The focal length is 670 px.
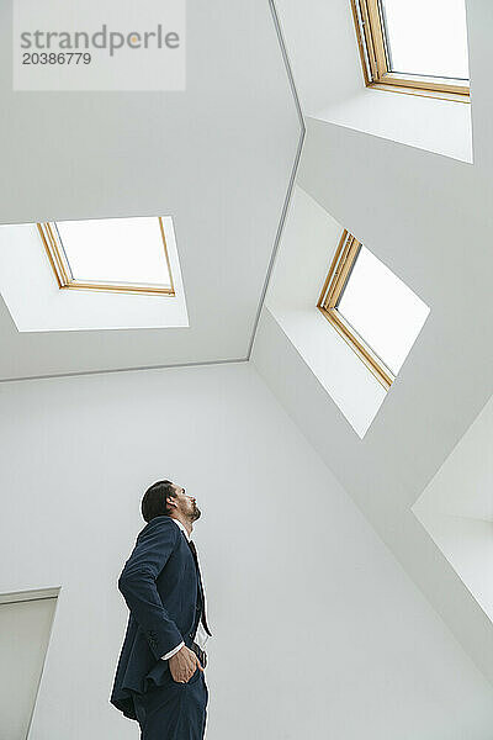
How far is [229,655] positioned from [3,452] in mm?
1828

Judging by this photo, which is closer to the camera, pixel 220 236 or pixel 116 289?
pixel 220 236

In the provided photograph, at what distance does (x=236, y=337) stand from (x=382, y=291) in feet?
3.59

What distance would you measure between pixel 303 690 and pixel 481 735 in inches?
33.8

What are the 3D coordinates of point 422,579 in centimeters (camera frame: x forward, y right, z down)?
(347, 91, 108)

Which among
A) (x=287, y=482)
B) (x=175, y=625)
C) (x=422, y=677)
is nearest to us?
(x=175, y=625)

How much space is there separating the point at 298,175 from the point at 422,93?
28.7 inches

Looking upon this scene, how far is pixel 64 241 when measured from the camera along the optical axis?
13.9ft

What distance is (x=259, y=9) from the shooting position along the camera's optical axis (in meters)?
2.50

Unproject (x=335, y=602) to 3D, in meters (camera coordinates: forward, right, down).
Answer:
(3.58, 0.48, 1.24)

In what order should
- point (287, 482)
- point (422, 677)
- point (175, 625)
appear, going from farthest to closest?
1. point (287, 482)
2. point (422, 677)
3. point (175, 625)

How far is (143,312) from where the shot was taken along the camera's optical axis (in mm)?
4223

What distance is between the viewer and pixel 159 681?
6.49 ft

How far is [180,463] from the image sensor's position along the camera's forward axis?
4.09 meters

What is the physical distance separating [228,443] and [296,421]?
441mm

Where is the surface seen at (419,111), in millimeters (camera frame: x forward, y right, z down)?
(2443, 629, -938)

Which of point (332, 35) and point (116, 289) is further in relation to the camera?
point (116, 289)

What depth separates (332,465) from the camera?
3953mm

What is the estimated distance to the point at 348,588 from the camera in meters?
3.62

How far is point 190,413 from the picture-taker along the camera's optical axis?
4.28 meters

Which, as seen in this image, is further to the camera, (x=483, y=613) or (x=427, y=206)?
(x=483, y=613)

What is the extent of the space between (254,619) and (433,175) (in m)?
2.44

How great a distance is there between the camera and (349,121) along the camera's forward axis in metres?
2.67
